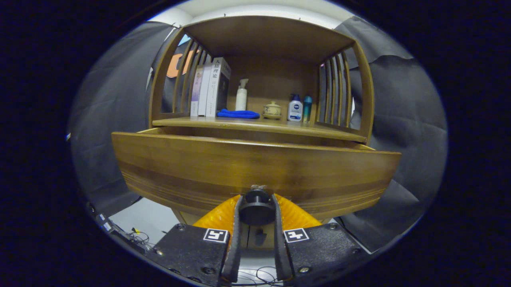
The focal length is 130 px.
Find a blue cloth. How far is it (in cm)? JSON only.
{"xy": [228, 114], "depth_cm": 42.1}
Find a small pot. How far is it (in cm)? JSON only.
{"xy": [272, 108], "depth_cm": 48.1}
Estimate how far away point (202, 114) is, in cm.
41.5
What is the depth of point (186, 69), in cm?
32.5
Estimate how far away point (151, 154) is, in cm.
12.7
